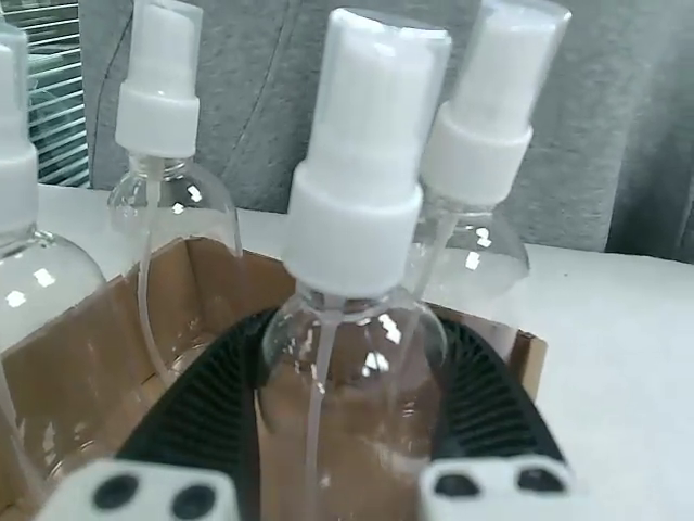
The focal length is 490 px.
Query: Is it the case that pixel (30, 256) is closer to the camera than pixel (341, 287)?
Result: no
Query: Could you figure out which of pixel (460, 395) and pixel (393, 77) is farther away?
Result: pixel (460, 395)
Query: Pixel (343, 266) to pixel (30, 256), how far? Use cm.
Result: approximately 9.5 cm
Query: What is the distance between the camera and pixel (638, 424)? Use cm.
Result: approximately 26.1 cm
Query: Need depth of pixel (159, 424) from the camera. Use cm.
Result: approximately 9.3 cm
Query: Distance, pixel (159, 424) to pixel (638, 424)? Use cm.
Result: approximately 25.7 cm
Query: How far off is pixel (460, 395) from pixel (393, 77)? Use cm.
Result: approximately 6.3 cm
Query: what is distance of pixel (343, 266) to the camera
Use cm.
Result: approximately 8.9 cm
